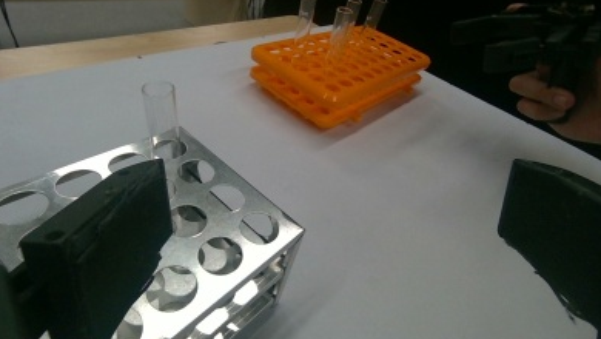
Estimate the distance from the camera to the surface at x=262, y=262. Report lengths in mm. Answer in JSON. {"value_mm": 146}
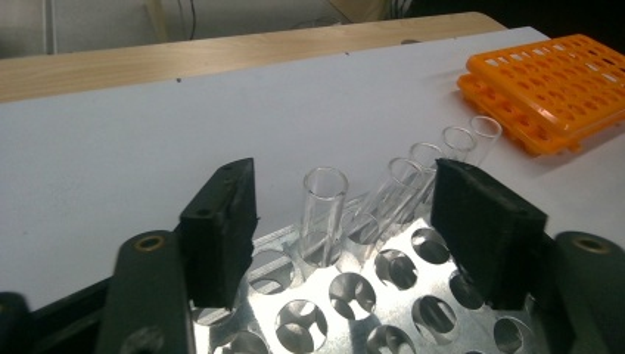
Estimate the distance from the camera to the surface at x=456, y=89. Report lengths in mm. Answer in JSON. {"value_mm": 381}
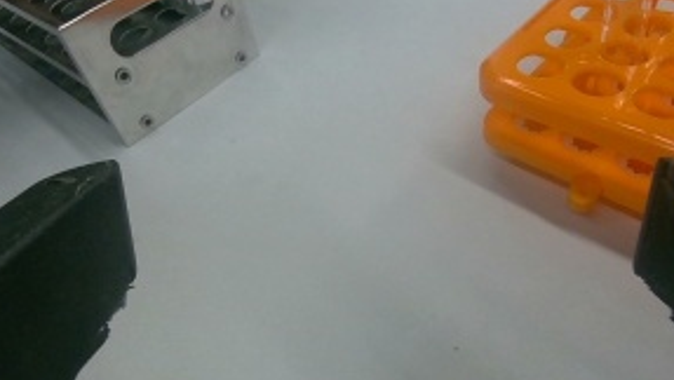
Estimate the distance from the camera to the surface at x=623, y=69. Report lengths in mm. Answer in JSON. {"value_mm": 185}
